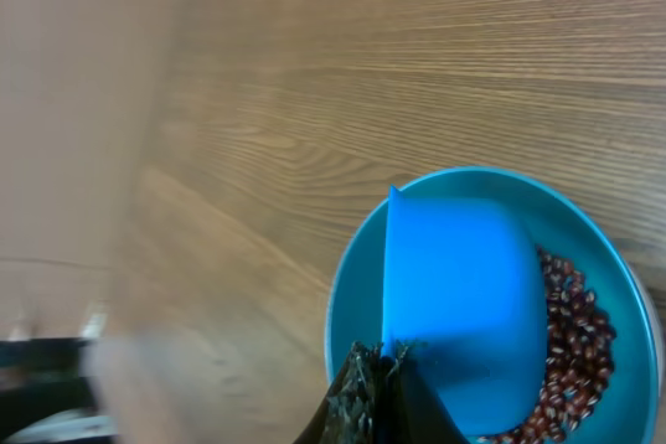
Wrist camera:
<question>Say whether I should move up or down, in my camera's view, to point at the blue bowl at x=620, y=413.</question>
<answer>down</answer>
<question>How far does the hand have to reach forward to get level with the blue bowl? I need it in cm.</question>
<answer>5.7 cm</answer>
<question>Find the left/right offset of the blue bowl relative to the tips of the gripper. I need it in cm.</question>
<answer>right: 10.3 cm</answer>
